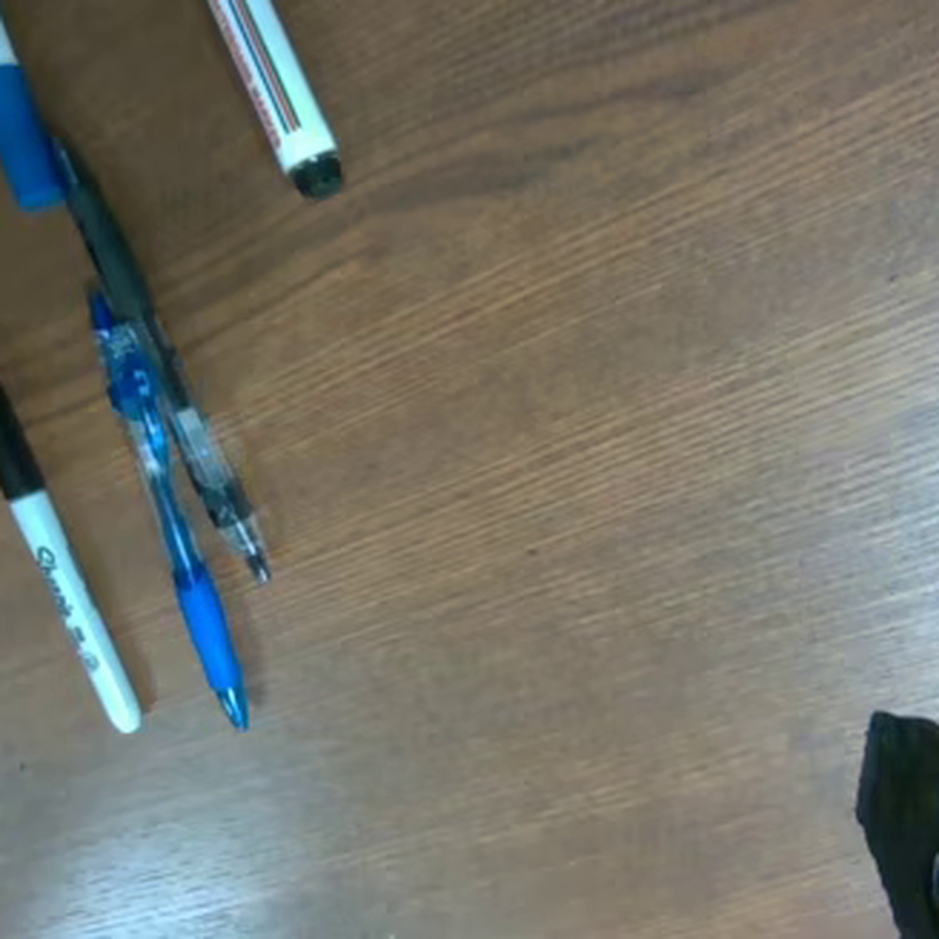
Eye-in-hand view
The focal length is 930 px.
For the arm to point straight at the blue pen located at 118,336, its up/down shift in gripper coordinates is 0.8 in down.
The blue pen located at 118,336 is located 8.4 in from the end effector's fingertips.
